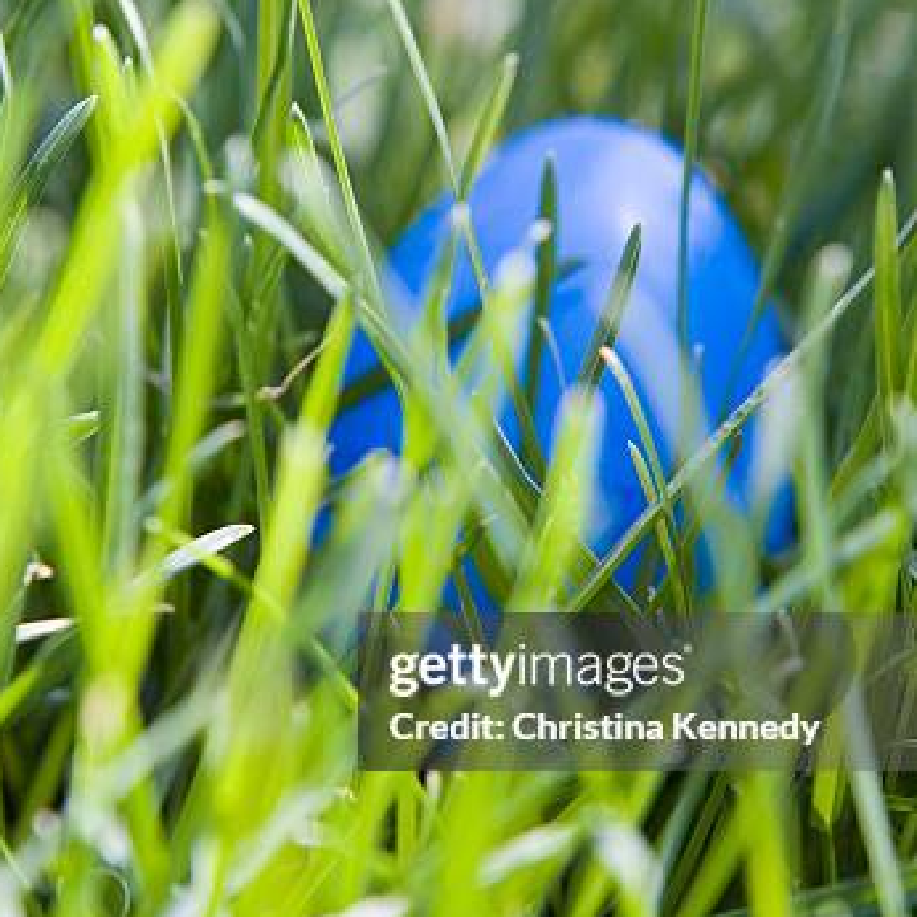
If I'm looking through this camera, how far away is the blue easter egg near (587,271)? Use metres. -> 0.290 metres, roughly.
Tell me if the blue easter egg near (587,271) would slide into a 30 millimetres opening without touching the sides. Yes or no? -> No.
